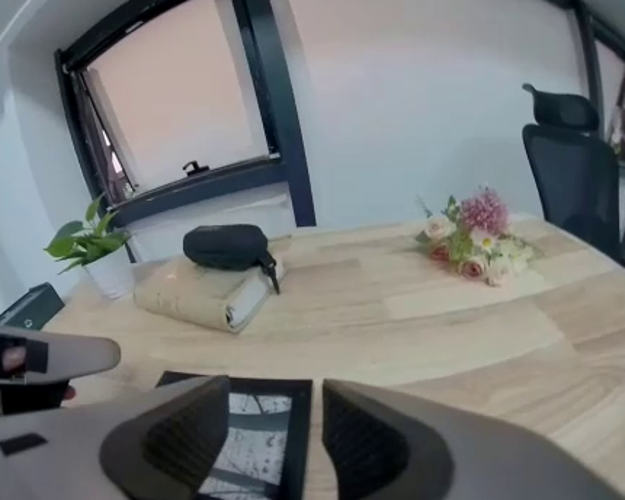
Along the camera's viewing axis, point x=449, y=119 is seventy-six centimetres out.
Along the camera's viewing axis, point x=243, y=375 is eighteen centimetres out.
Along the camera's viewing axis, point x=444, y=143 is eighty centimetres out.
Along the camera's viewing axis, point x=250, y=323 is twenty-six centimetres out.
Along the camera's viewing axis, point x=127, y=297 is thirty-six centimetres out.
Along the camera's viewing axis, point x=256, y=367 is nineteen centimetres out.
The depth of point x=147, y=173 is eighty-nine centimetres.
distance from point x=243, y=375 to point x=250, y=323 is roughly eight centimetres
